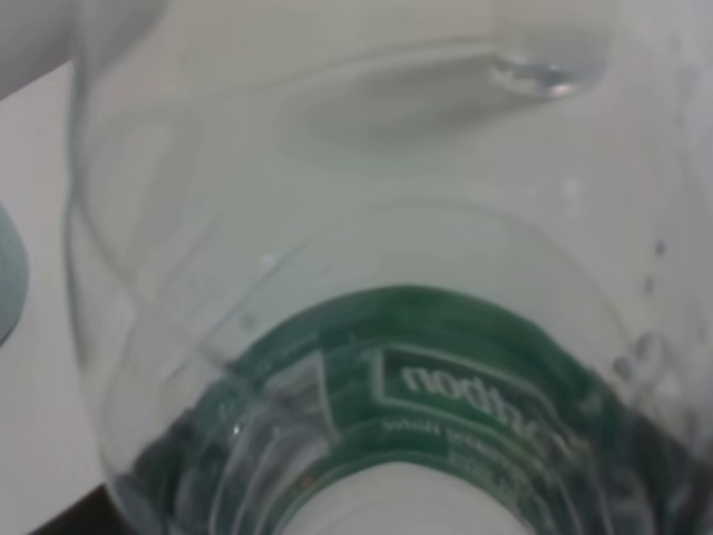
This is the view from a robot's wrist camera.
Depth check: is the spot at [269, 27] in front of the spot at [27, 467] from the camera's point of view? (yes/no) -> no
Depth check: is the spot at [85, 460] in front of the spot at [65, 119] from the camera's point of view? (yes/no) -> yes
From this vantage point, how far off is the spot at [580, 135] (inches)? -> 10.8 inches
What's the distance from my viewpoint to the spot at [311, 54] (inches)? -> 11.4 inches
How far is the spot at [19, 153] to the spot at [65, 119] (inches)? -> 1.0 inches
